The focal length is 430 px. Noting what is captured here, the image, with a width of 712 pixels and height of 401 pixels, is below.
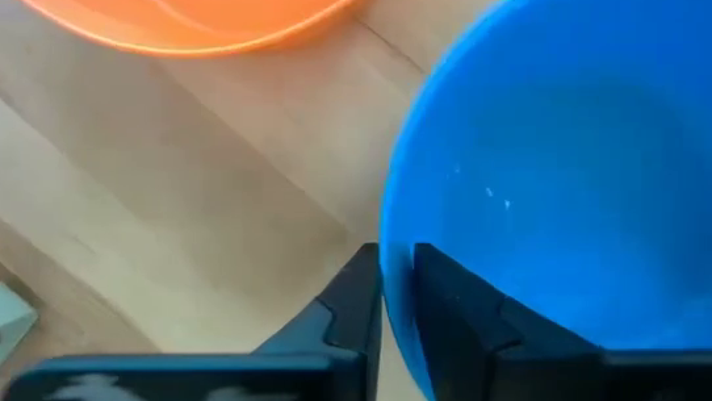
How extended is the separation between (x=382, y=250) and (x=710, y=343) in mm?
105

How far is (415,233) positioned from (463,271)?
2.4 centimetres

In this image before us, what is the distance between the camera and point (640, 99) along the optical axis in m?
0.118

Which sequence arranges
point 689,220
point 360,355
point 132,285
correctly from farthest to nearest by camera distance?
point 132,285, point 689,220, point 360,355

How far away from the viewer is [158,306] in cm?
14.6

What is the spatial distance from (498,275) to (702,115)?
7.2 centimetres

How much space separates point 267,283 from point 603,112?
11.6 cm

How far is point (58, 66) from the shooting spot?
5.57 inches

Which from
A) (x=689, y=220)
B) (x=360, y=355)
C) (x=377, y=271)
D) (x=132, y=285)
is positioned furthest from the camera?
(x=132, y=285)

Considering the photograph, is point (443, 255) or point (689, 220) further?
point (689, 220)

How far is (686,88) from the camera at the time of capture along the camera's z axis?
11.4 centimetres

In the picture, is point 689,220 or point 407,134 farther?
point 689,220

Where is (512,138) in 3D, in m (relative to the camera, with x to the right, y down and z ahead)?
(0.045, -0.018, 0.122)

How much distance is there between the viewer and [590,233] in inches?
5.07

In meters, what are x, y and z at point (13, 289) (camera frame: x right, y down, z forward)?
(-0.118, 0.031, 0.149)

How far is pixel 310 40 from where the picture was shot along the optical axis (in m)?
0.134

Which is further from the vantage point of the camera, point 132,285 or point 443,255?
point 132,285

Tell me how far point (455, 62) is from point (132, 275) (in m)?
0.124

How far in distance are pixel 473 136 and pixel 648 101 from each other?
5.1cm

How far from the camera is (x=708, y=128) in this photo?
117 millimetres

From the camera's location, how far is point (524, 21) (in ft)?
0.308

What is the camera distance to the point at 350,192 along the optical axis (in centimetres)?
13.8

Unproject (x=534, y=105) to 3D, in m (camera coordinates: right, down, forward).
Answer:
(0.050, -0.027, 0.118)
